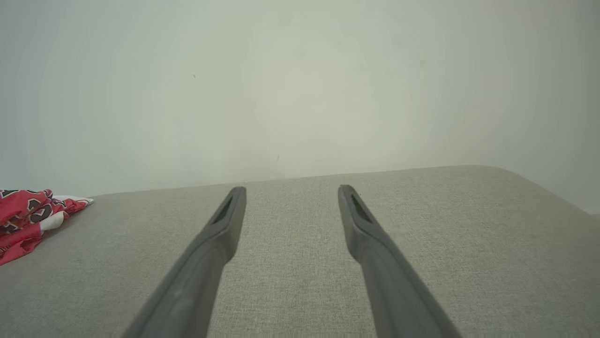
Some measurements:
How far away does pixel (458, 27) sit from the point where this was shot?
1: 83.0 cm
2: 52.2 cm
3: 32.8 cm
2
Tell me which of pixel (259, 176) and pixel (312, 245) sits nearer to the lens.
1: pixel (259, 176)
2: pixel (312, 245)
2
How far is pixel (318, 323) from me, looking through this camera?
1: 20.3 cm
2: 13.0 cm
1
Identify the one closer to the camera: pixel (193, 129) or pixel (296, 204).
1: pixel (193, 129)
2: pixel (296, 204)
2
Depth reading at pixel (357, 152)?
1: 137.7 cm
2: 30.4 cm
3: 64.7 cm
3
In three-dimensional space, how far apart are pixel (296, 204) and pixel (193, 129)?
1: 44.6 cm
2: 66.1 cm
1
